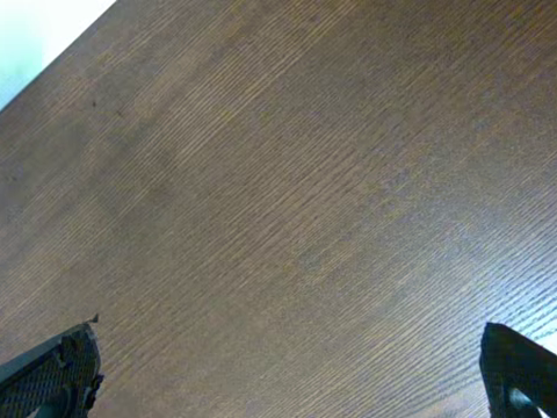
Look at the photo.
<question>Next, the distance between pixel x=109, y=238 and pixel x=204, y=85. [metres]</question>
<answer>0.147 metres</answer>
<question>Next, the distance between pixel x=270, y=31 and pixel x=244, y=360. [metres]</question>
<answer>0.258 metres</answer>
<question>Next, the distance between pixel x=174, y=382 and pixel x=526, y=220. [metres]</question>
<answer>0.289 metres</answer>
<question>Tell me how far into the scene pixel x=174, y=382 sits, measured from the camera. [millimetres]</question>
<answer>295 millimetres</answer>
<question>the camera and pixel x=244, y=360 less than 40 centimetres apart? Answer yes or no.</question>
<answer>yes</answer>
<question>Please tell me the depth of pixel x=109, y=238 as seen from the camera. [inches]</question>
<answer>12.2 inches</answer>
